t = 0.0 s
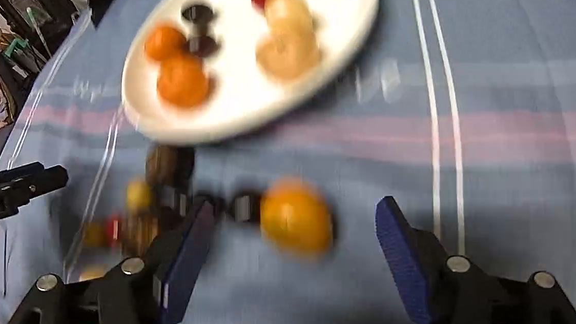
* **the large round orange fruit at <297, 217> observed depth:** 154 mm.
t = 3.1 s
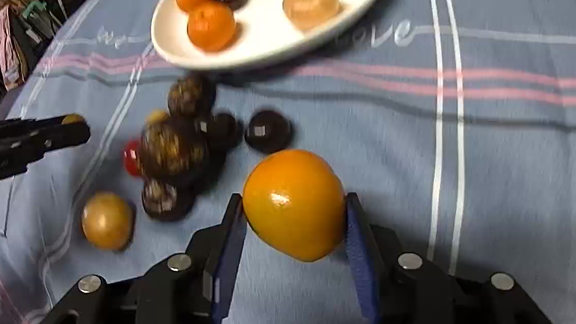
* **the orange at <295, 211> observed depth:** 103 mm.
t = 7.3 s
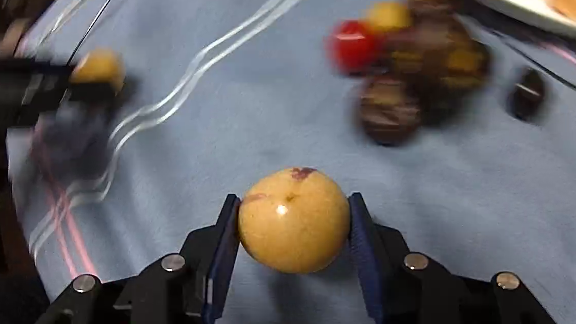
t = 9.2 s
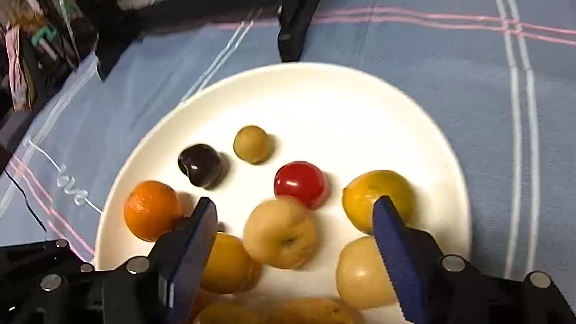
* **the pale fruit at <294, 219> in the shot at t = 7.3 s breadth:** 40 mm.
